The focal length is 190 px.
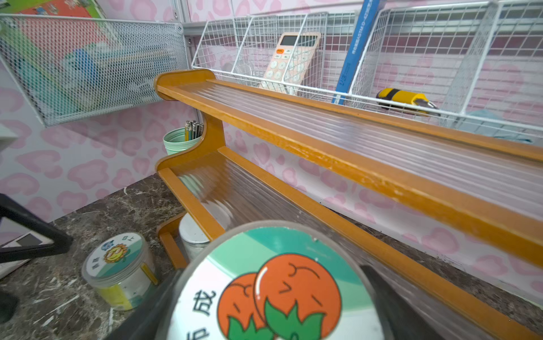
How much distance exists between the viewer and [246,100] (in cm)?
24.4

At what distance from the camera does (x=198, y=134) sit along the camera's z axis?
19.31 inches

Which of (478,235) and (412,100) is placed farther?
(412,100)

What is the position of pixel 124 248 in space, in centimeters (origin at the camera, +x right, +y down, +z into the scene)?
(-23.9, 11.9, 31.1)

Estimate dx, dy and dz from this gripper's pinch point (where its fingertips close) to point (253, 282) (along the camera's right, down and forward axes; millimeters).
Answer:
(-6, -13, -26)

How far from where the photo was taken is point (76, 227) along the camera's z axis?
46.5 centimetres

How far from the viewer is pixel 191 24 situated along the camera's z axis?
0.55 metres

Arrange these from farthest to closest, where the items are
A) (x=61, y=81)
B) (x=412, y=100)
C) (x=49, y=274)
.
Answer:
(x=61, y=81) → (x=49, y=274) → (x=412, y=100)

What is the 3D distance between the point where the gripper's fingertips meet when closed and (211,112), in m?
0.16

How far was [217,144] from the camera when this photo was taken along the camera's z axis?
42.5 centimetres

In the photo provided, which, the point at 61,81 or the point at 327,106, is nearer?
the point at 327,106

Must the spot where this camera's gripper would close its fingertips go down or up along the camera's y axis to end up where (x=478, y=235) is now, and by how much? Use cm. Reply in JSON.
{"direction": "up", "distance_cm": 2.7}

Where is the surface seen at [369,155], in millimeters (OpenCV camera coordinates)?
(65, -9, 124)

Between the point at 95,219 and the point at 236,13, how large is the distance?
0.62m

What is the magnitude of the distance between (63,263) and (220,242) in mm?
528

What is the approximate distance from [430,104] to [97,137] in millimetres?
750

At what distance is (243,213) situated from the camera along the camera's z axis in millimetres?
274

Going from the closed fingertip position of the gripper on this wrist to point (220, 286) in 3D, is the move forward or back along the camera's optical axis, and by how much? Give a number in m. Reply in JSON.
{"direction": "back", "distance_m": 0.026}

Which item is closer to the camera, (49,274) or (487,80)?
(487,80)

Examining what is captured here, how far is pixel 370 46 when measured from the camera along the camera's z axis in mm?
249

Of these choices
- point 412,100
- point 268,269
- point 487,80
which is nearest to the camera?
point 268,269

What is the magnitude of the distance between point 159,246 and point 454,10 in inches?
24.42

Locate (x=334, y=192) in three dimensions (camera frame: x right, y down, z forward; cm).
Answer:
(18.0, 5.5, 52.4)

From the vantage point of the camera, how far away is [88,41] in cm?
41.4

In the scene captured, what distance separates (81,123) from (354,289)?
0.71 m

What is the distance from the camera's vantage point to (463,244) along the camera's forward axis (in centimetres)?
38.3

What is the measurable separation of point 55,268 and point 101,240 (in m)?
0.08
